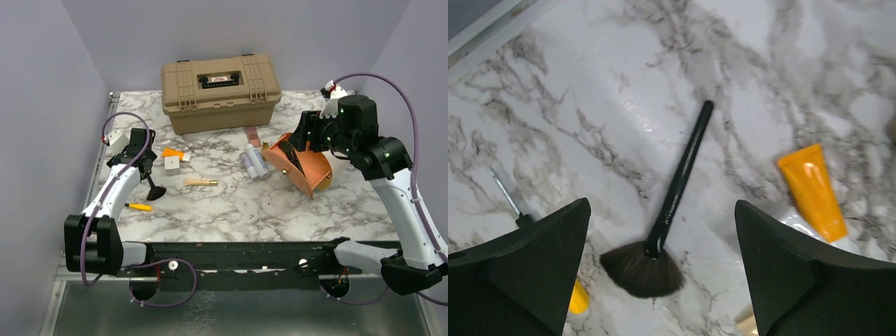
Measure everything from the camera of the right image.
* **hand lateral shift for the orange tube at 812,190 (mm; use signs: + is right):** 136
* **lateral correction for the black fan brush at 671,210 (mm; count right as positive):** 4
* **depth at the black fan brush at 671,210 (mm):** 250
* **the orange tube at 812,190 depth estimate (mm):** 255
